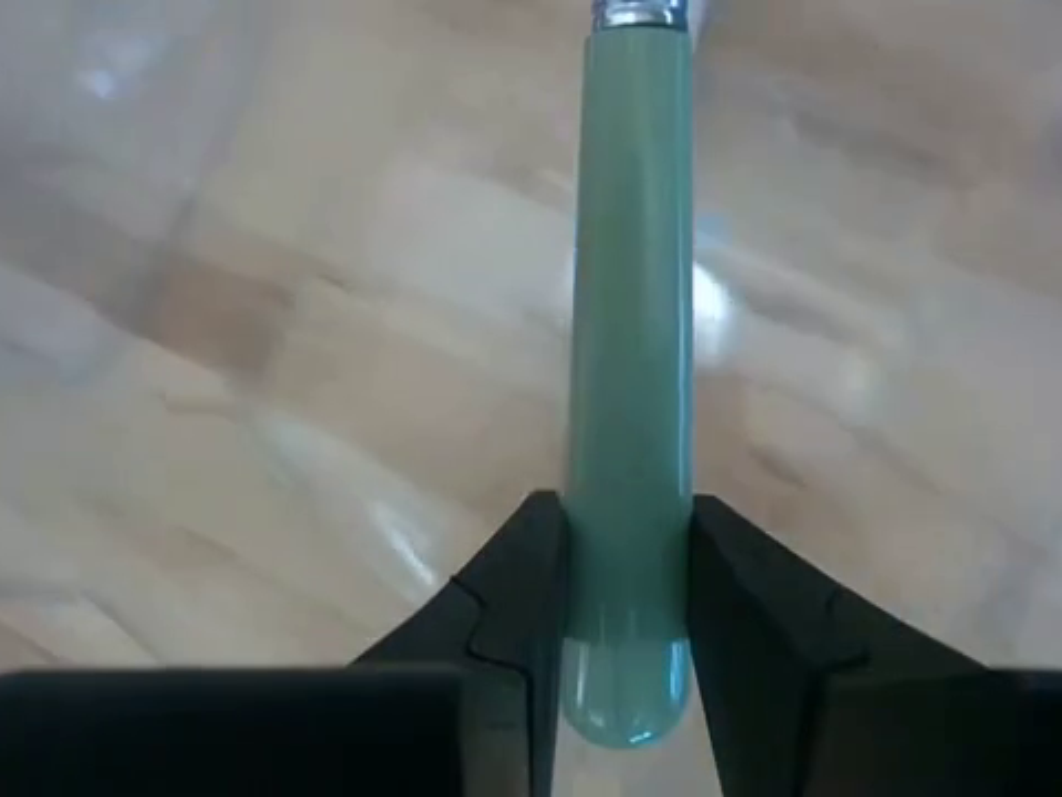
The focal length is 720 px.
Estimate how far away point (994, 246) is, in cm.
17.0
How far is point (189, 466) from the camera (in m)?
0.206
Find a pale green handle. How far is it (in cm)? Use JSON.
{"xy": [631, 395], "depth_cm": 9.3}
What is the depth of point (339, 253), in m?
0.199
